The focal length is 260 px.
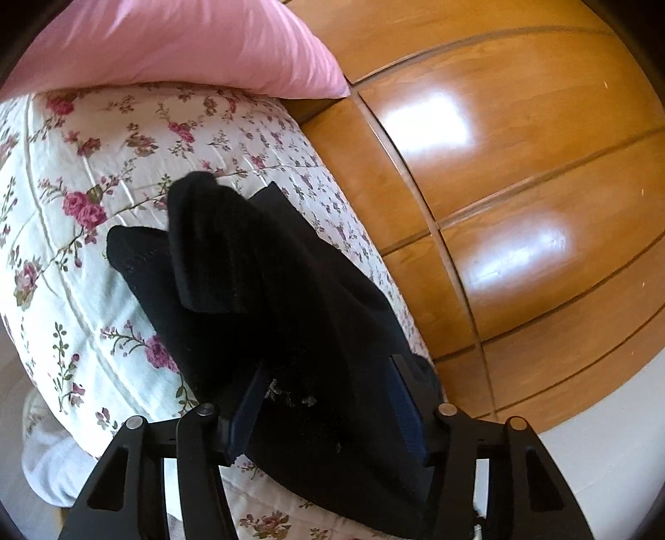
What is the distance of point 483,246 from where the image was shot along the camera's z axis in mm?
541

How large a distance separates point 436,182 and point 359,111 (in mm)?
238

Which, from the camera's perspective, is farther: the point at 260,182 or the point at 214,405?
the point at 260,182

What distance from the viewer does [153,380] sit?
0.316 feet

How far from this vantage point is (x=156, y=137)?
135 mm

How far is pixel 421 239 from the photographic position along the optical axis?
57.6 centimetres

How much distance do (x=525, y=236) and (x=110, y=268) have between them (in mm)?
740

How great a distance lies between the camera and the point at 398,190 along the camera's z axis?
540mm

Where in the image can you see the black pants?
(266, 291)

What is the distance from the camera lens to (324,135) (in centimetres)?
51.6

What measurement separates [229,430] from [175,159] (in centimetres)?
18.6

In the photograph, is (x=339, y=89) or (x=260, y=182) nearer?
(x=260, y=182)

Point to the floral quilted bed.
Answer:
(83, 187)

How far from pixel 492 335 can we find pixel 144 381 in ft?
2.63

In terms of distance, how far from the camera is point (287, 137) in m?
0.39

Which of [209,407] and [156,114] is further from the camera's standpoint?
[156,114]

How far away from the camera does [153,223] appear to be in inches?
4.85

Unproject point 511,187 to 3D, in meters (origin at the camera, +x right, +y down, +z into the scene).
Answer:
(0.438, -0.238, 0.455)

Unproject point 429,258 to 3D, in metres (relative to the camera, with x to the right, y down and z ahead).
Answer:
(0.249, -0.072, 0.590)
